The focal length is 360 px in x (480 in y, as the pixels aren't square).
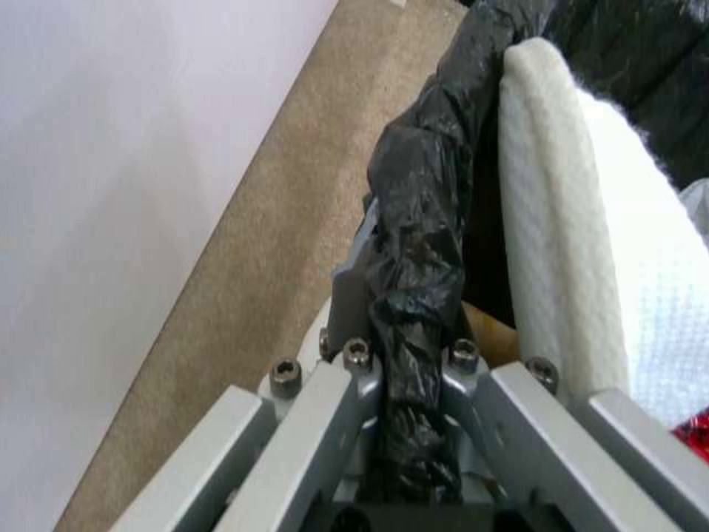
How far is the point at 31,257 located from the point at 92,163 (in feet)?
0.191

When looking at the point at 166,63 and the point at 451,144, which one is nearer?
the point at 451,144

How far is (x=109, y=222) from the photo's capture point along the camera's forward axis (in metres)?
0.286

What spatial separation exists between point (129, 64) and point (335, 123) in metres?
0.446

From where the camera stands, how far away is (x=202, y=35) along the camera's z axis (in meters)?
0.331

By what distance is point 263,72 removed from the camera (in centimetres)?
49.7

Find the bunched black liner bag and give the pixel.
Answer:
(417, 245)

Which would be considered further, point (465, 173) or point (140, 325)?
point (140, 325)

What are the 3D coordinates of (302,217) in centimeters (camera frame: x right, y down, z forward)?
(-8.2, -5.8, 57.9)

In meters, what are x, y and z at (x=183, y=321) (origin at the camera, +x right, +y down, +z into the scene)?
(-0.223, 0.055, 0.477)

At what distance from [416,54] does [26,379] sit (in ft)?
2.547

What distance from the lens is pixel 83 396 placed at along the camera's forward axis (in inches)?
13.28

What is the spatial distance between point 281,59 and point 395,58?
316 millimetres

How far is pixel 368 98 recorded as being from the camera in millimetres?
716

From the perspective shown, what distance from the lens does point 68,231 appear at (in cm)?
24.9

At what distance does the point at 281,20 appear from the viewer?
1.658ft

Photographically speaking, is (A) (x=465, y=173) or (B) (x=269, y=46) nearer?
(A) (x=465, y=173)

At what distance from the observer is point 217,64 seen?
0.370 meters
